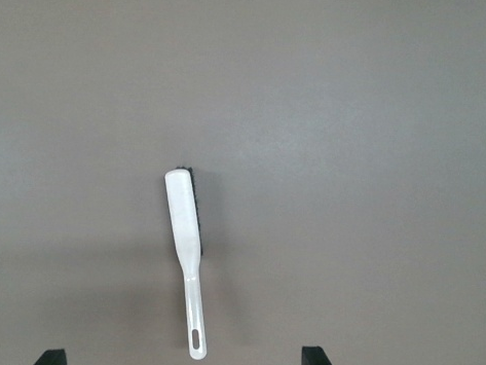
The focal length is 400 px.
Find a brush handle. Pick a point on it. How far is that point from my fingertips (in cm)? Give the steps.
Where the fingertips would meet: pixel (184, 354), depth ~ 16.4 cm
Brush handle: pixel (191, 282), depth ~ 60.1 cm
Ahead = object depth - fingertip depth = 60.1 - 16.4 = 43.7 cm
Right of the fingertips ~ -1.8 cm
Down from the fingertips ~ 5.0 cm
Total distance = sqrt(ahead**2 + right**2 + down**2) = sqrt(43.7**2 + (-1.8)**2 + 5.0**2) = 44.0 cm
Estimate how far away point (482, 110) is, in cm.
60.1
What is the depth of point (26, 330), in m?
0.664
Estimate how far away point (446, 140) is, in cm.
60.7
